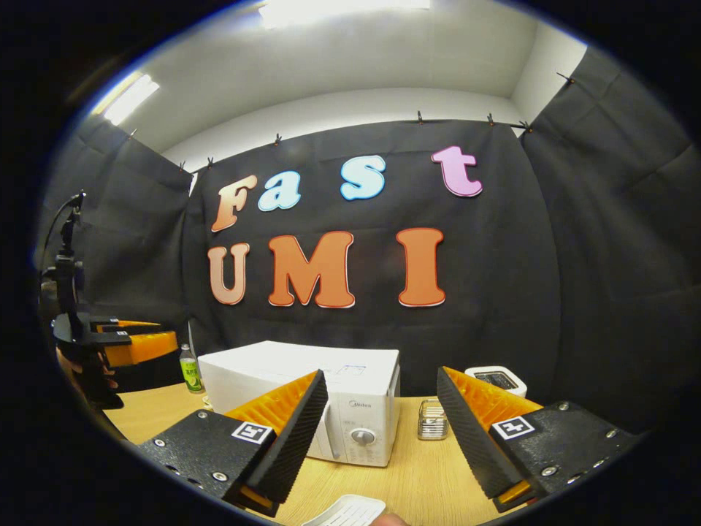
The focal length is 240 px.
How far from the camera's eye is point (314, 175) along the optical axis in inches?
36.36

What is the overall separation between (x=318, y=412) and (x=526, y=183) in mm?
1063

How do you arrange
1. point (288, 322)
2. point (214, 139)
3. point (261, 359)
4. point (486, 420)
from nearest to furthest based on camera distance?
point (486, 420) < point (261, 359) < point (288, 322) < point (214, 139)

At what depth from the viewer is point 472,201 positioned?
74.4 centimetres

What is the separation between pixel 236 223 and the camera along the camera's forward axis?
3.200ft

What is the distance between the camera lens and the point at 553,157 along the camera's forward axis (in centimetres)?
59.7

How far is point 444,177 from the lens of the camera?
0.78 metres

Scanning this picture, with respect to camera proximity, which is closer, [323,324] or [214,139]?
[323,324]

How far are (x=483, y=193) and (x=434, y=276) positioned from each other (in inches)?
16.49

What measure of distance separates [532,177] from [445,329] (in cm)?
82.1

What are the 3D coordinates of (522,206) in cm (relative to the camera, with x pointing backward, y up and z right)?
(-69.0, 25.7, 65.2)

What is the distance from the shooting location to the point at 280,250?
88.3cm

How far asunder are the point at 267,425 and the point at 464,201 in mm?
882

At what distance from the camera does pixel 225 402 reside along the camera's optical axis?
0.38 meters

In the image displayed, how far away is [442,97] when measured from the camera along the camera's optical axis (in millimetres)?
1037

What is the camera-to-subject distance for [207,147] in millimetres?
1561

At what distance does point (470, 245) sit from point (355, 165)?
573mm

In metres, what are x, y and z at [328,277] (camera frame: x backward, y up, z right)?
(-0.813, -0.059, -0.076)

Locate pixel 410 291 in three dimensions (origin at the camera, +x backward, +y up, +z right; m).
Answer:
(-0.738, -0.105, 0.196)

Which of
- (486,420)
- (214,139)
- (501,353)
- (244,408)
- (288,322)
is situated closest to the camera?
(486,420)

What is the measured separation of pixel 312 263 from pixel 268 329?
355mm

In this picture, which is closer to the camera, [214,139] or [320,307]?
[320,307]

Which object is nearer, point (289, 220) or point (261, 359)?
point (261, 359)
